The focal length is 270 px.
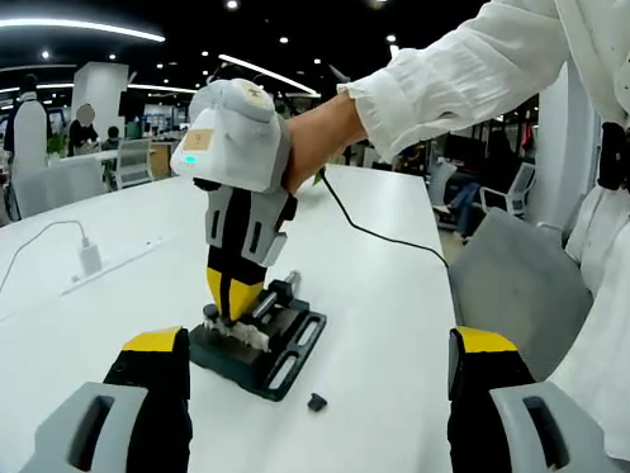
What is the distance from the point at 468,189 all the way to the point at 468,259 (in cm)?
232.8

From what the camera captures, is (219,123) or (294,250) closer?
(219,123)

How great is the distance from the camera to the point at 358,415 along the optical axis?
0.707 feet

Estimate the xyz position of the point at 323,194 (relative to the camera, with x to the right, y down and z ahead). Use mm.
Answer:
(37, -172, 1090)

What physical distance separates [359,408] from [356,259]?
13.74 inches

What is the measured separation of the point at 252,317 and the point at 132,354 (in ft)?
0.728

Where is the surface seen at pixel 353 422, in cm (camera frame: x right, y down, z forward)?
(3.6, 17.7, 20.7)

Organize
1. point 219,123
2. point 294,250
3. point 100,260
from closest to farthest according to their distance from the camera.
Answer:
point 219,123
point 100,260
point 294,250

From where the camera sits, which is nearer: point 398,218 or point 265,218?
point 265,218

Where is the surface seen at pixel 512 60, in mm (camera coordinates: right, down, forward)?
(175, -150, 146)

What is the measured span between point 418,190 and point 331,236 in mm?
859

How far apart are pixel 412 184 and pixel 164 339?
5.065 feet

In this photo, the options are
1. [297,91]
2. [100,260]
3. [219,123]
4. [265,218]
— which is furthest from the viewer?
[297,91]

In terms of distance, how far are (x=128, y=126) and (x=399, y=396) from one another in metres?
4.155

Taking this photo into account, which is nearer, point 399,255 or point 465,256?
point 465,256

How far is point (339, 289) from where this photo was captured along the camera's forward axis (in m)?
0.433

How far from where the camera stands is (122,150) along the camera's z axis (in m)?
2.298

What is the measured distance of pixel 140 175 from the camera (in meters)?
2.585

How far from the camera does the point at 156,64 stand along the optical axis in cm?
390.0

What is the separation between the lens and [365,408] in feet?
0.730

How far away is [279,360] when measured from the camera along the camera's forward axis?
0.882 feet

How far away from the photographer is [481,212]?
2.200 metres

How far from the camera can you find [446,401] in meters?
0.223
